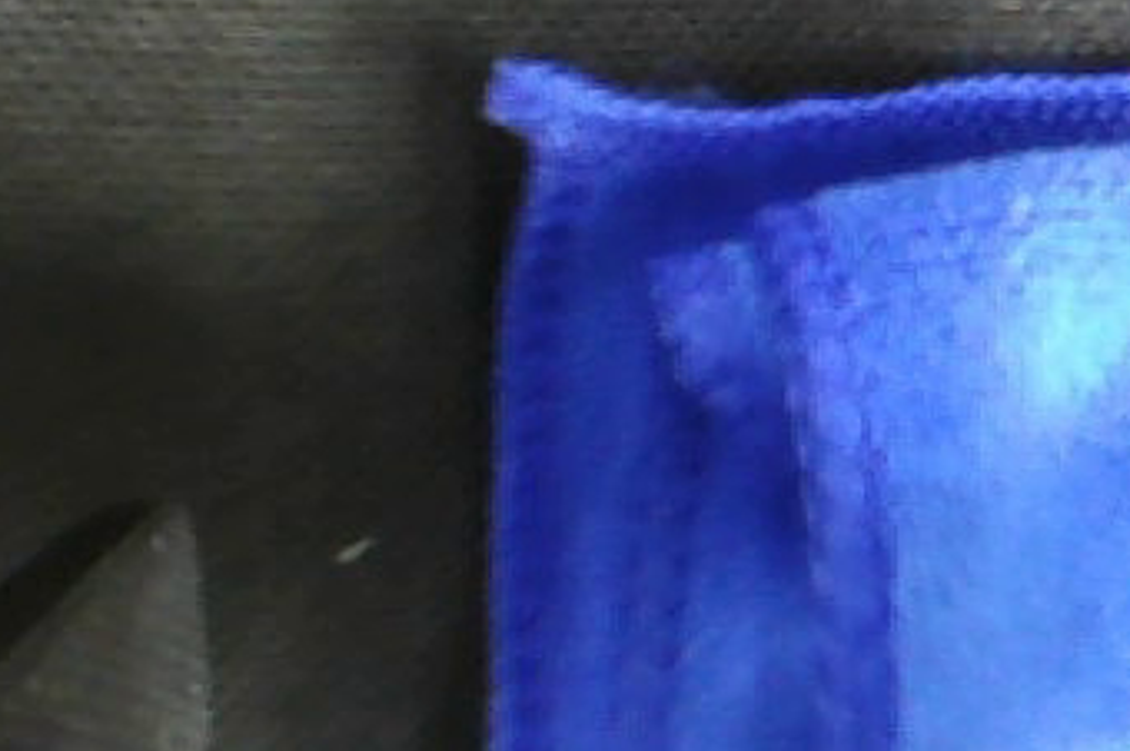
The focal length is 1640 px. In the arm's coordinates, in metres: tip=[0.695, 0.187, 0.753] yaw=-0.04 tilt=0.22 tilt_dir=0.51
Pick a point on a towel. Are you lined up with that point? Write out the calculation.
Towel: pixel (889, 383)
Spot straight below the gripper: (655, 521)
Offset right in the image ~ 0.018 m
Offset up in the image ~ 0.013 m
Image right, in the arm's axes = (cos(yaw), sin(yaw)) = (cos(-0.04), sin(-0.04)) = (0.999, -0.040)
Image up, in the arm's axes = (-sin(yaw), cos(yaw)) = (0.040, 0.999)
Move = offset right * image right + offset up * image up = 0.018 * (0.999, -0.040) + 0.013 * (0.040, 0.999) = (0.019, 0.012) m
Goal = tip + move = (0.695, 0.187) + (0.019, 0.012) = (0.714, 0.199) m
Length of the move = sqrt(0.019**2 + 0.012**2) = 0.022 m
Lined up (within 0.02 m)? 0.022 >= 0.02, so no
